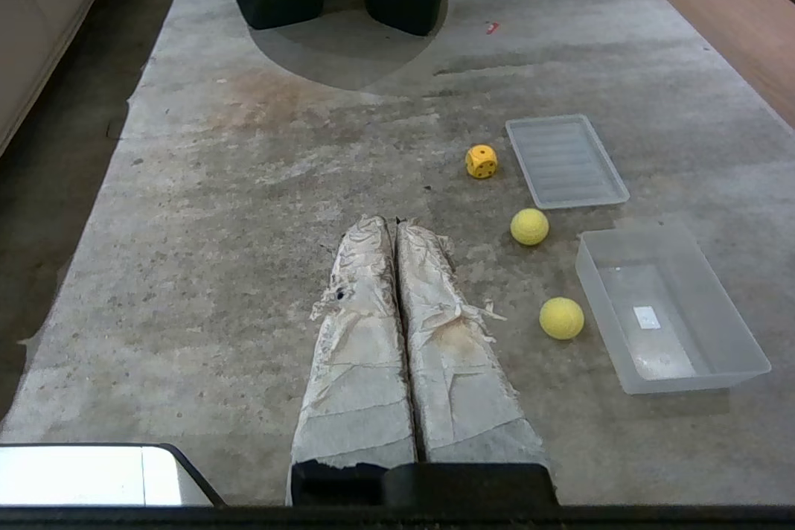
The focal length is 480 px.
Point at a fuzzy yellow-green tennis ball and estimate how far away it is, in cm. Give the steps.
Pixel: (561, 313)
Opposite edges: (540, 318), (583, 318)
Size in pixels = 583 - 540 = 43 px
Real size ~ 6.4 cm
Depth = focal length * real size / size in pixels = 480 * 6.4 / 43 = 71.4 cm
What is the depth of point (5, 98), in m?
0.985
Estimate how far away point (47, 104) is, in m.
1.317
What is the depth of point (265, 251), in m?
0.942
